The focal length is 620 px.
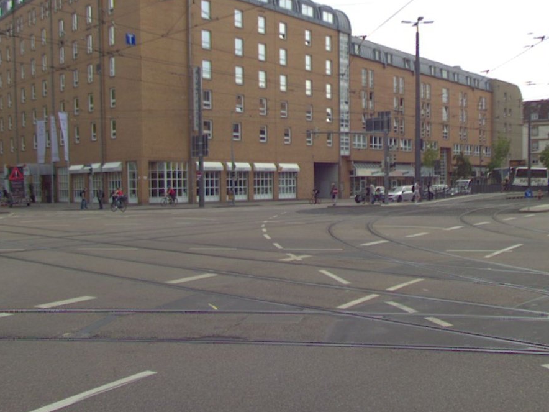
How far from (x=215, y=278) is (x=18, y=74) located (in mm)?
72149

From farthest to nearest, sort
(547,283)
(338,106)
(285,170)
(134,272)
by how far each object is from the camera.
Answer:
(338,106), (285,170), (134,272), (547,283)

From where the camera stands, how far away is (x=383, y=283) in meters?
10.4

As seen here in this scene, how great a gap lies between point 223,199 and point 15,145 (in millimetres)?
31821

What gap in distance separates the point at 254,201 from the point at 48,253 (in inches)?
1856

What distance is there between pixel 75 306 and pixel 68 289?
1.69 metres

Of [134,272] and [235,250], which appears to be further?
[235,250]

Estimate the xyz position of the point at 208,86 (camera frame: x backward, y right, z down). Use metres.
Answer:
(-59.30, -6.30, -11.16)

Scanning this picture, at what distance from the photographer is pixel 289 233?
76.1 ft

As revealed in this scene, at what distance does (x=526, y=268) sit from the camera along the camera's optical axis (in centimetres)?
1178

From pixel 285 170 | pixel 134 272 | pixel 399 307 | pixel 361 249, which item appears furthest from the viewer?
pixel 285 170

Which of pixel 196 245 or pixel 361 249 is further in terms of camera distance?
pixel 196 245

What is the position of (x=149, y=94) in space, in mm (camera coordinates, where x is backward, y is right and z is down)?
(-54253, -10839, -9485)

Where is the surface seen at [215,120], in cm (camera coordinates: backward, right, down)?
(-5992, -566, -804)

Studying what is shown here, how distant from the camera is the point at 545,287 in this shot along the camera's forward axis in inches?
379

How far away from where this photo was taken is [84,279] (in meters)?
11.6

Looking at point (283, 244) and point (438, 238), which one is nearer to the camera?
point (283, 244)

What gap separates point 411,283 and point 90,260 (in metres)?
8.58

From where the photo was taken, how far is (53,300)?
30.9ft

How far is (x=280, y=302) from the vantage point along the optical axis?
8.84 metres

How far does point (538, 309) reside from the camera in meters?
7.71

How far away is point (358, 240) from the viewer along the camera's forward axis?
19695mm

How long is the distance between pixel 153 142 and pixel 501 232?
126ft
